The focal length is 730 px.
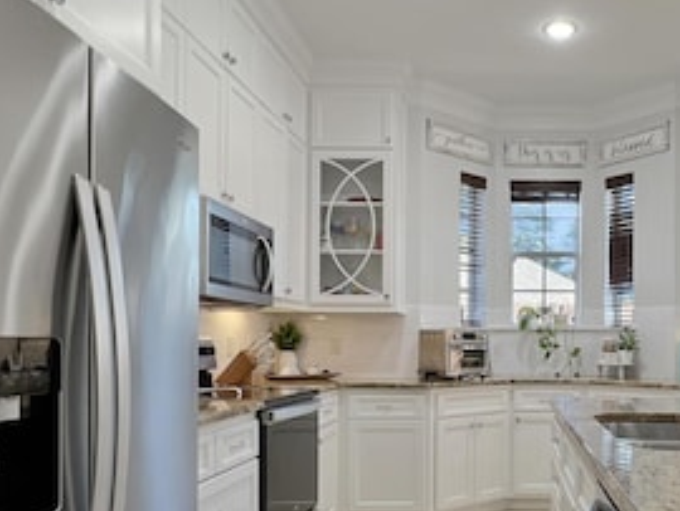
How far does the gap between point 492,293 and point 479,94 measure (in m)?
1.40

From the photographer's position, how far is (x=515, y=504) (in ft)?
15.1

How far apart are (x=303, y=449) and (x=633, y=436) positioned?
1738 mm

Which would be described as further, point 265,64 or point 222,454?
point 265,64

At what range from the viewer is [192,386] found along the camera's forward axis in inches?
79.7

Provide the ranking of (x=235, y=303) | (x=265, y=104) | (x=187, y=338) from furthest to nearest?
(x=265, y=104) → (x=235, y=303) → (x=187, y=338)

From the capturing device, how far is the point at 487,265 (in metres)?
5.27

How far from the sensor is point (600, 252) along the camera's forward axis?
5101 mm

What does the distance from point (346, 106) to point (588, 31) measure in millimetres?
1566

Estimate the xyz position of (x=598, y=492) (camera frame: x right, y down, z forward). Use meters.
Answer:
(0.56, 0.51, 1.46)

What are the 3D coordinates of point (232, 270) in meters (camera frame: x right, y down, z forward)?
(-0.43, 0.08, 3.35)

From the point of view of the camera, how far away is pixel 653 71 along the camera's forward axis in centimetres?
453

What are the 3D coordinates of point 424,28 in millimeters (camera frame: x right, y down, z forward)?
(508, -1244, 4253)

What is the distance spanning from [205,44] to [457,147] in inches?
88.4

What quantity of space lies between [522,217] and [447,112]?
93cm

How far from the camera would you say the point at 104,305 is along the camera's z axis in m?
1.47

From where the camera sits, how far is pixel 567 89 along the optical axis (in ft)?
16.2

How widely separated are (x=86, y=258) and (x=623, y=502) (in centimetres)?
104

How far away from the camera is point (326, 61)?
484 cm

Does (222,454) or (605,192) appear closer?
(222,454)

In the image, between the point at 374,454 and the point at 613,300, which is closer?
the point at 374,454

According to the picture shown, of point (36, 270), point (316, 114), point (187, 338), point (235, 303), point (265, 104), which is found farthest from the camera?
point (316, 114)

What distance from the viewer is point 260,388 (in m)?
3.78
